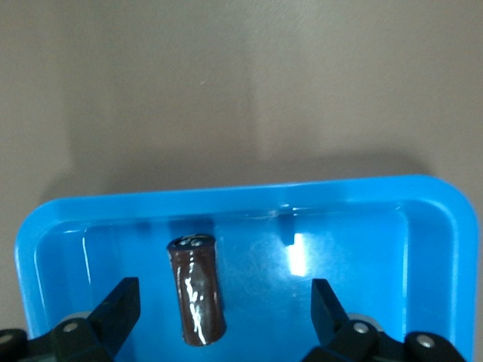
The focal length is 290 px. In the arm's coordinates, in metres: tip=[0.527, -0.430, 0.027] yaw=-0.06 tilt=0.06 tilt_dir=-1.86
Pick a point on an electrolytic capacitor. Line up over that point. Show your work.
Electrolytic capacitor: pixel (197, 289)
Where the gripper would land: (229, 269)
Offset right in the picture: about -0.017 m
Offset up in the picture: about 0.001 m
Picture right, in the arm's axes = (cos(yaw), sin(yaw)) = (cos(-0.06), sin(-0.06)) = (0.998, -0.060)
Picture up, in the arm's axes = (-sin(yaw), cos(yaw)) = (0.060, 0.998)
Move = offset right * picture right + offset up * picture up = -0.017 * (0.998, -0.060) + 0.001 * (0.060, 0.998) = (-0.017, 0.002) m
Goal = tip + move = (0.527, -0.430) + (-0.017, 0.002) = (0.510, -0.428) m
Distance to move = sqrt((-0.017)^2 + 0.002^2) = 0.017 m
Lined up to begin with (within 0.02 m)? 0.017 < 0.02, so yes
